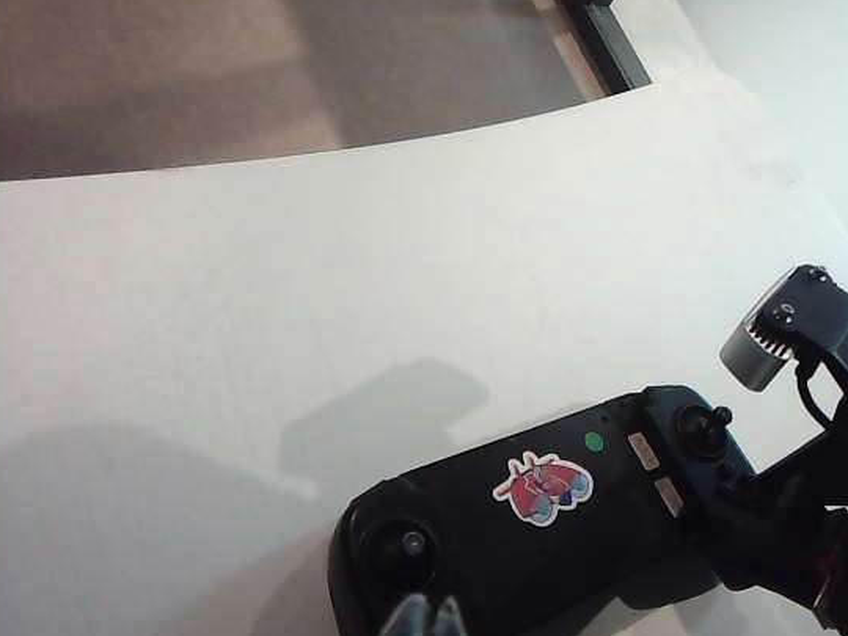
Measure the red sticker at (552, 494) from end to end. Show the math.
True size ~ 3.5 cm
Edges: (509, 472), (576, 506)
Size in pixels = sqrt((576 - 509)**2 + (506 - 472)**2) = 75 px
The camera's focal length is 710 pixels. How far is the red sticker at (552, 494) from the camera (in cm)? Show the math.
Depth = focal length * true size / size in pixels = 710 * 3.5 / 75 = 33.1 cm
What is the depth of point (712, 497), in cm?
35.0
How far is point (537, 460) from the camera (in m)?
0.339
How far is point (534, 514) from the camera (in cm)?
32.3
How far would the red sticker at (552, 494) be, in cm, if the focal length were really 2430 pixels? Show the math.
Depth = focal length * true size / size in pixels = 2430 * 3.5 / 75 = 113.4 cm
